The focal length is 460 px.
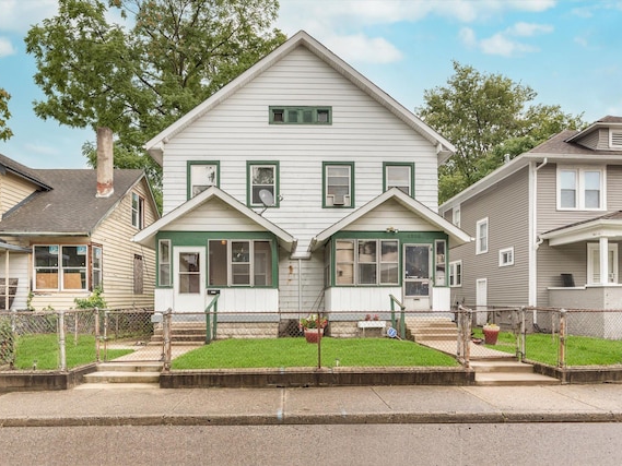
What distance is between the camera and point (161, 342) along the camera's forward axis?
41.0ft

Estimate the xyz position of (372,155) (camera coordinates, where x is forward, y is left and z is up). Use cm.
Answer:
(1613, -215, 273)

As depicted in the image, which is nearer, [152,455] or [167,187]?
[152,455]

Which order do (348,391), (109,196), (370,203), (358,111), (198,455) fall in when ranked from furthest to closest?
(109,196) → (358,111) → (370,203) → (348,391) → (198,455)

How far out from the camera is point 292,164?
52.3 ft

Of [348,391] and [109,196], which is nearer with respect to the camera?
[348,391]

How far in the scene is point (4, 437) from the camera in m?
6.12

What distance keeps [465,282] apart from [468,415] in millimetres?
17450

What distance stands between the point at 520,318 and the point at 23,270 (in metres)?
17.0

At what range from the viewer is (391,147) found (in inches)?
638

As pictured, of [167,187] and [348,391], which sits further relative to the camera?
[167,187]

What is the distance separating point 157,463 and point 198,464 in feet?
1.58

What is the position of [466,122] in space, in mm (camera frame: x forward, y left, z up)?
(40614, -13651, 9725)

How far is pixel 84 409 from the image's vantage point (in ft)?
22.8

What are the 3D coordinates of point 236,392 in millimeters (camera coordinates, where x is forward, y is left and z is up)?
(8037, 1316, -2820)

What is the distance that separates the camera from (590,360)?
10151 millimetres

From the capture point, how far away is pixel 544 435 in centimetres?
630

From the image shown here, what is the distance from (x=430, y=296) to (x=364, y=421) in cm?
782

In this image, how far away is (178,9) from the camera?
90.7 feet

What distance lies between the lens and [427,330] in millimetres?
13247

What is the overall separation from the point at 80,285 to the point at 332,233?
1032 cm

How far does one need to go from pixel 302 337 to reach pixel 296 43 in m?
10.0

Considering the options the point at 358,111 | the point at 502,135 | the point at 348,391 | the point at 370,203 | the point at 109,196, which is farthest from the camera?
the point at 502,135
